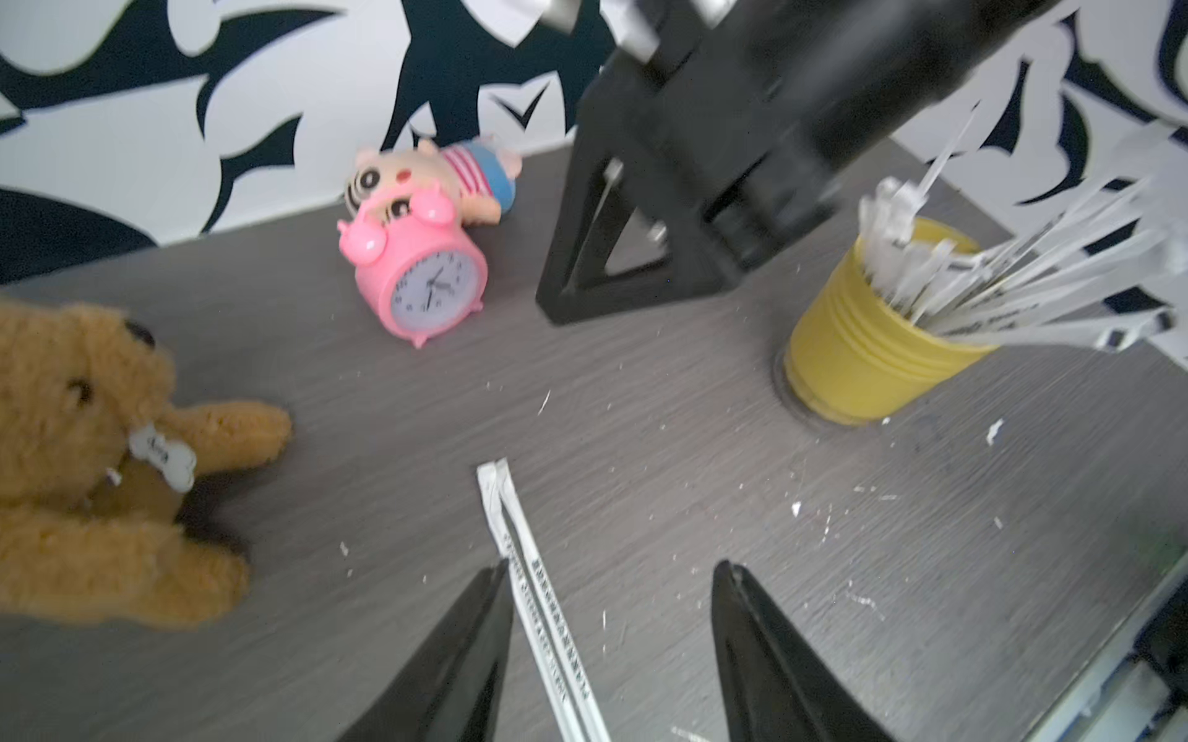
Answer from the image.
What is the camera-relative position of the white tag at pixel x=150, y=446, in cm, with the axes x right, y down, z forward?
(-26.9, 5.0, 24.5)

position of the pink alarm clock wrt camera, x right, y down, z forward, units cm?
(-15.5, -7.4, 34.4)

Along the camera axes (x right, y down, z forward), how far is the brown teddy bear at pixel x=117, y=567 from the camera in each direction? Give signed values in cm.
(-22.6, 9.2, 19.2)

